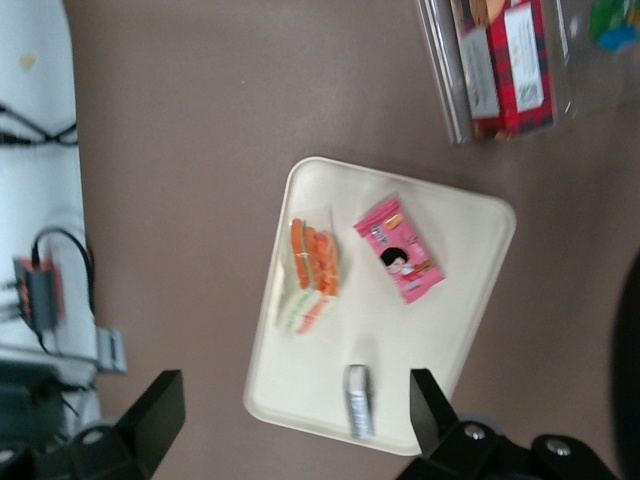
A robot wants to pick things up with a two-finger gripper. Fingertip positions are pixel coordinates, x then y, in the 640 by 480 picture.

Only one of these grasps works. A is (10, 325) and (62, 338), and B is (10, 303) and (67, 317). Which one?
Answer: B

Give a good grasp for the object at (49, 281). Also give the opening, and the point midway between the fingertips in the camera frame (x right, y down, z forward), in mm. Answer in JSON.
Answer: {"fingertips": [[10, 284], [64, 300]], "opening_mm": 78, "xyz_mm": [-395, 72, 526]}

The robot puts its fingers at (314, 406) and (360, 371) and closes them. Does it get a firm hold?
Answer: No

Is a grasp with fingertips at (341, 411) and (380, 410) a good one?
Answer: Yes

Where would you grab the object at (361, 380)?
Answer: [[341, 405], [377, 403]]

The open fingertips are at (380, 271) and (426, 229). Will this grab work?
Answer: Yes

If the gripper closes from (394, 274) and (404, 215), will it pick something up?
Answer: No

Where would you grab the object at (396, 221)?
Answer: [[375, 264], [427, 232]]

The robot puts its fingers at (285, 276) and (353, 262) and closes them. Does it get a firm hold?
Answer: Yes

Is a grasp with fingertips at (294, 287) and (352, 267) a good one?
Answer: Yes

